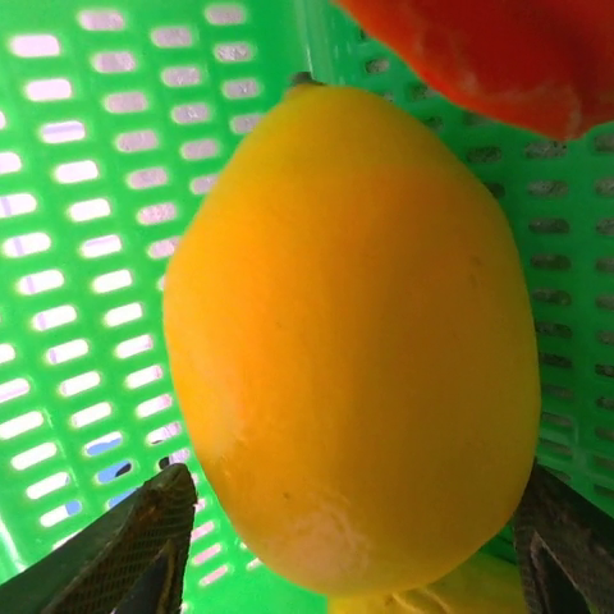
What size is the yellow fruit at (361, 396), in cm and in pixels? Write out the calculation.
Actual size ≈ 8.4 cm
Edge pixels: (300, 86), (400, 589)
Size in pixels = √((400 - 300)² + (589 - 86)²) = 513 px
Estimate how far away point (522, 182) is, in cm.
8.8
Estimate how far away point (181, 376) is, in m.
0.083
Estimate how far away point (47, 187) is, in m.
0.094
